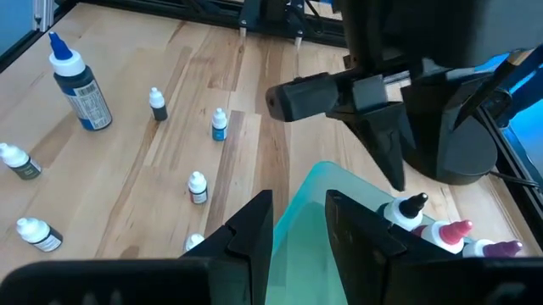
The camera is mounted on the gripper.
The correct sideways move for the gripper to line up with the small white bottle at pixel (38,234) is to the left.
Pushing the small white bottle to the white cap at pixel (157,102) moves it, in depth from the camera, farther
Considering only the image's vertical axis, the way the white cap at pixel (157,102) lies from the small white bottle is up.
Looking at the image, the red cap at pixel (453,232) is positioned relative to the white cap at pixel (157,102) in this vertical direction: down.
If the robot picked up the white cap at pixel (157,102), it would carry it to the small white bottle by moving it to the left in the frame.
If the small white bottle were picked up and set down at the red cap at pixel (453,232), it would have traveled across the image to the right.
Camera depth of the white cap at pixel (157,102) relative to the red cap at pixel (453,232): farther.
